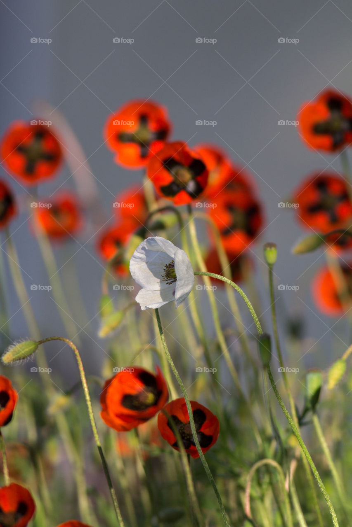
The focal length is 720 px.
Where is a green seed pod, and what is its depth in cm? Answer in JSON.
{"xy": [313, 388], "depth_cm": 59.8}
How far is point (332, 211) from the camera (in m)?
0.89
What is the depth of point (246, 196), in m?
0.86
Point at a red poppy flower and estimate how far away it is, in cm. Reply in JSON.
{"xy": [133, 398], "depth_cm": 59.1}
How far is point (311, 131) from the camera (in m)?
0.80
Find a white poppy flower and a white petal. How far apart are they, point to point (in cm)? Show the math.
White poppy flower: pixel (161, 273), depth: about 54.8 cm
White petal: pixel (183, 276), depth: about 50.4 cm
Difference across the image: about 1.6 cm
Depth difference = 54.8 - 50.4 = 4.4 cm
Distance = sqrt(difference across the image^2 + depth difference^2) = sqrt(1.6^2 + 4.4^2) = 4.7 cm
